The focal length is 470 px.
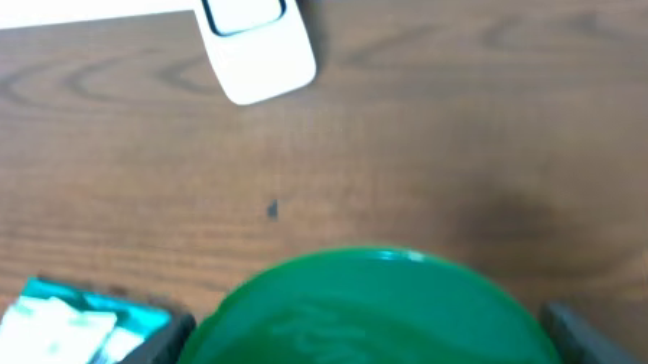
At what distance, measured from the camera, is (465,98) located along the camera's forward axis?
418mm

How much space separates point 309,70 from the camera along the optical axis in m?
0.448

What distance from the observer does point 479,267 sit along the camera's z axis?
33.6 cm

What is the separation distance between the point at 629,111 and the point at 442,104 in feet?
0.522

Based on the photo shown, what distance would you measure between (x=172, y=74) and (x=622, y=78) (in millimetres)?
441

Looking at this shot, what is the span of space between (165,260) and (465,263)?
9.38 inches

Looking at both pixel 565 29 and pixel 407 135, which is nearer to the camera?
pixel 407 135

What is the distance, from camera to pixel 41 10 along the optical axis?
1.928 ft

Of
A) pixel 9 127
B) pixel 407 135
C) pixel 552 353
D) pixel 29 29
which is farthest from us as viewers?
pixel 29 29

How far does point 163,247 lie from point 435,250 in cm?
22.1

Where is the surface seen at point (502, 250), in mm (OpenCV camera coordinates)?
(134, 51, 339)

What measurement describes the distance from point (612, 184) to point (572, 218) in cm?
4.7

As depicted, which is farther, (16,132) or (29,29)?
(29,29)

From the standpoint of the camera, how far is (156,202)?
423 mm

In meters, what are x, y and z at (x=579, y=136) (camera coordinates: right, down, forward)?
(0.215, -0.038, 0.376)

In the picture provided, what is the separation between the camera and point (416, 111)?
1.380 ft

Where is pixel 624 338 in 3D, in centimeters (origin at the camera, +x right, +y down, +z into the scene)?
(19.9, 10.4, 29.3)

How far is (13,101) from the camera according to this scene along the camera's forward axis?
0.533 m

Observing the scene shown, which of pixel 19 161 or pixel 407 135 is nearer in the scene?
pixel 407 135

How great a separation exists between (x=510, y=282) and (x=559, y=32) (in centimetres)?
26.3

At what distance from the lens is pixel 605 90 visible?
15.50 inches

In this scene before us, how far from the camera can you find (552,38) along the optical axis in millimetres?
435

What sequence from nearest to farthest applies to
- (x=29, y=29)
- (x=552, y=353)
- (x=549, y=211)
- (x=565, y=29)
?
(x=552, y=353) < (x=549, y=211) < (x=565, y=29) < (x=29, y=29)
